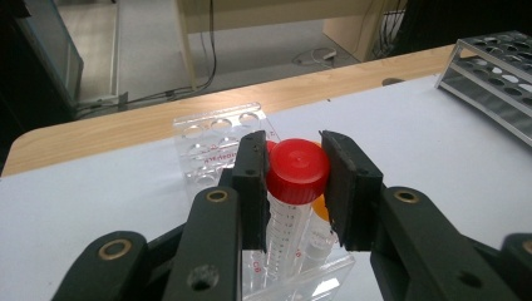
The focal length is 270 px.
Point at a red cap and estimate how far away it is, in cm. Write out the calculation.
Position in the image: (297, 173)
Opposite edges: (270, 168), (327, 176)
Span in the image = sqrt((327 - 270)**2 + (176 - 168)**2) = 58 px
Real span ~ 2.0 cm
Distance = focal length * real span / span in the image = 270 * 2.0 / 58 = 9.3 cm
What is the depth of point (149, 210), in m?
0.249
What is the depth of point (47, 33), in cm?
122.1
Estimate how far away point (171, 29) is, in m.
2.216
